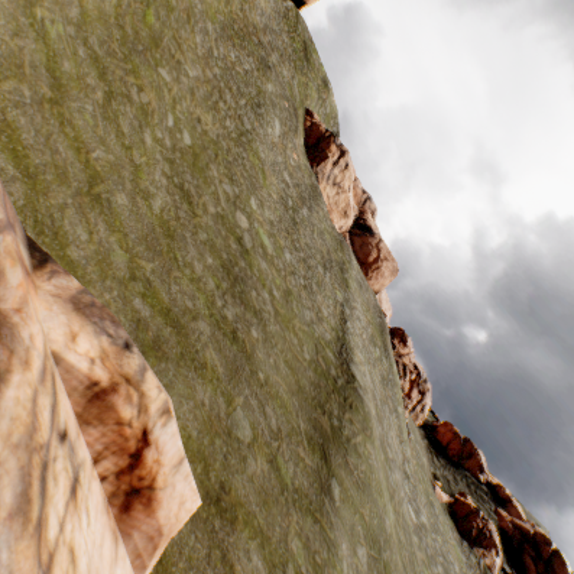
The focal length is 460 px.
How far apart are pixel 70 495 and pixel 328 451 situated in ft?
54.0

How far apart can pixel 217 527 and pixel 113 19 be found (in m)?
20.0

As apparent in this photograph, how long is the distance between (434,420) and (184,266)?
6035 cm

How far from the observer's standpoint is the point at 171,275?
17.8 meters

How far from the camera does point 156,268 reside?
1711cm

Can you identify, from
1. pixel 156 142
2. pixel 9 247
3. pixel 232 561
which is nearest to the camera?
pixel 9 247

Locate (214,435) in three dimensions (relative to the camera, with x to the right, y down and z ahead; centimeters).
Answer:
(-224, 452, 1557)

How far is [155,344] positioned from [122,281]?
2237mm

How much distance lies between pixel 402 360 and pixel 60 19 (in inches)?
1870

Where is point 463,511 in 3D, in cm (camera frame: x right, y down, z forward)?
(1841, 2270, 5139)

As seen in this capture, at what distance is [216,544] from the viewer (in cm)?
1325

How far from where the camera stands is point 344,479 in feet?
74.6

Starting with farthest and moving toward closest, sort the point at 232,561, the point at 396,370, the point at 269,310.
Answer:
the point at 396,370, the point at 269,310, the point at 232,561

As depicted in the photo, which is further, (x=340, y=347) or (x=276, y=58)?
(x=276, y=58)

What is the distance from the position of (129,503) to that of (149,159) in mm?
13945

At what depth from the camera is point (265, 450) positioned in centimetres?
1787

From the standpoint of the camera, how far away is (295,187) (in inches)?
1696

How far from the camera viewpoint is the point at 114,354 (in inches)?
366

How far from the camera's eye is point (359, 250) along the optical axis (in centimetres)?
5831

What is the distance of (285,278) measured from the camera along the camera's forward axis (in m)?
30.0

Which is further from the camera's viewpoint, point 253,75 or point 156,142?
point 253,75

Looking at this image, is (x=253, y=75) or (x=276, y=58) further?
(x=276, y=58)

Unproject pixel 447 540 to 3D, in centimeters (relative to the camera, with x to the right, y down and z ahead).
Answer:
(1403, 2147, 4345)
